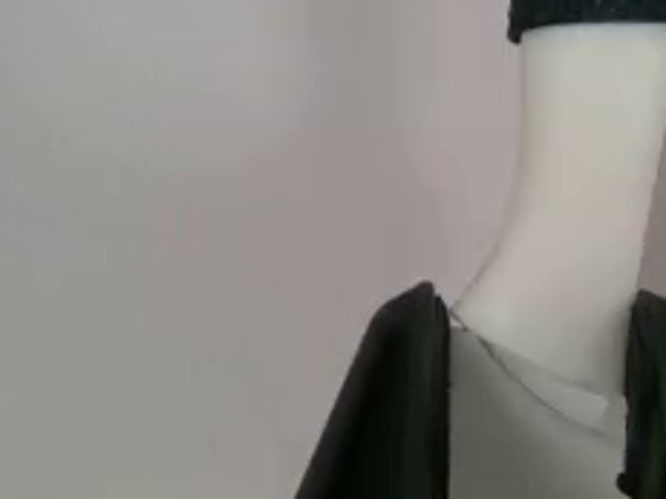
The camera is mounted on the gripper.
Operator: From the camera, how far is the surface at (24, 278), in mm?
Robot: 171
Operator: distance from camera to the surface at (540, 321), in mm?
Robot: 110
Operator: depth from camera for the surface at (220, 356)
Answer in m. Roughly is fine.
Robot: 0.16
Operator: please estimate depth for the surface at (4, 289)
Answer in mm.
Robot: 171
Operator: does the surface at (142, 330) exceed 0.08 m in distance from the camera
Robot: yep
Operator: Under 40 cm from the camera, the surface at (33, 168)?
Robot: yep
